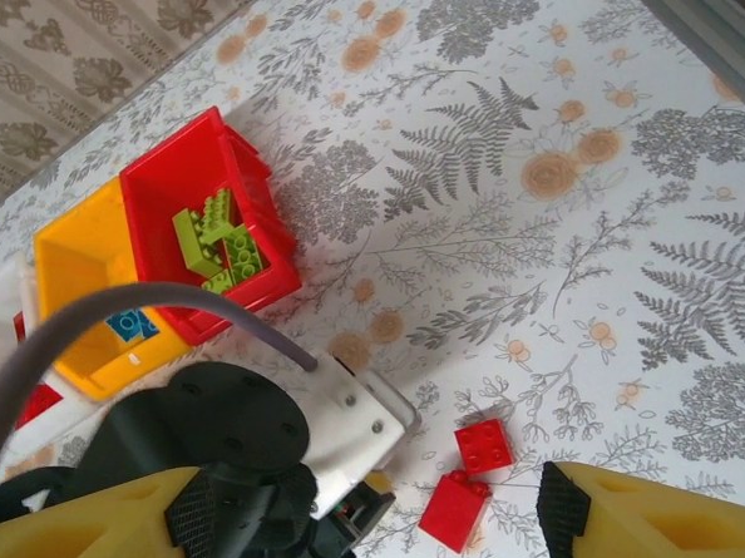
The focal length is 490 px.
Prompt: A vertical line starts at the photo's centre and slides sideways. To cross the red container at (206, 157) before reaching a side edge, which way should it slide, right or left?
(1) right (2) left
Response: 2

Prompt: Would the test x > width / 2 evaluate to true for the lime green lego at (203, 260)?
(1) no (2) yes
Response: 1

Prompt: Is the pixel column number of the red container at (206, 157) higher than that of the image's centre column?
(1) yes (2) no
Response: 2

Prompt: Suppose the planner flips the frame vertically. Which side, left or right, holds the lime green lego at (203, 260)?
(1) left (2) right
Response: 1

